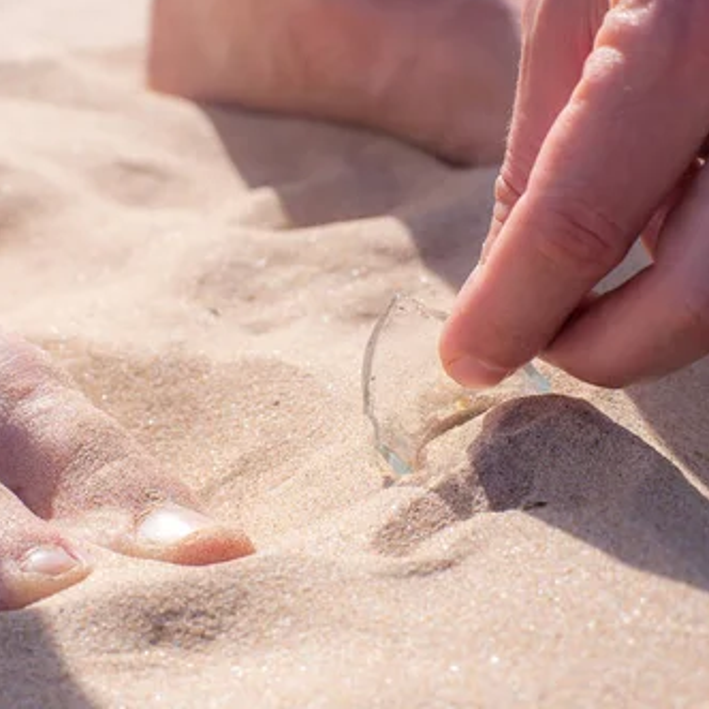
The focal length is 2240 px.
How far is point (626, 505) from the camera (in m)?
0.412
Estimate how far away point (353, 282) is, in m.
0.546
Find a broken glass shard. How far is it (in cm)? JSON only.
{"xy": [421, 385], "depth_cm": 45.6}
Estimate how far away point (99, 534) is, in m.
0.451
